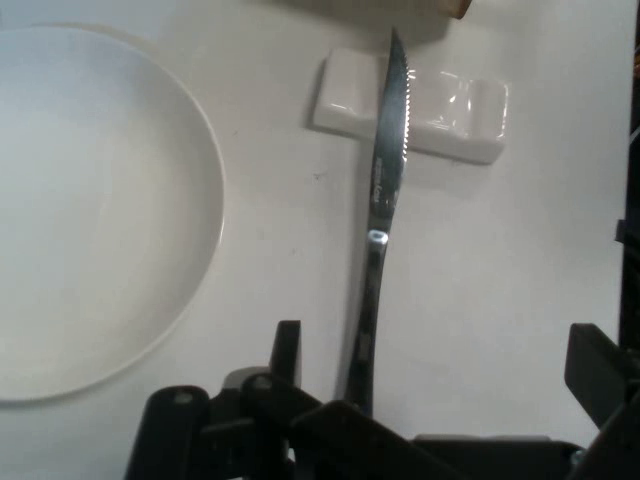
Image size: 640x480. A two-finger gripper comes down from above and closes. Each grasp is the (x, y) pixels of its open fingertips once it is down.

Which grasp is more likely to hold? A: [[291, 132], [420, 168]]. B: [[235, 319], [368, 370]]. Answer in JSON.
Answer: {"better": "A", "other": "slips"}

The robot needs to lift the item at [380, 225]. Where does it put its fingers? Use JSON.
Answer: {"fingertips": [[288, 124], [434, 169]]}

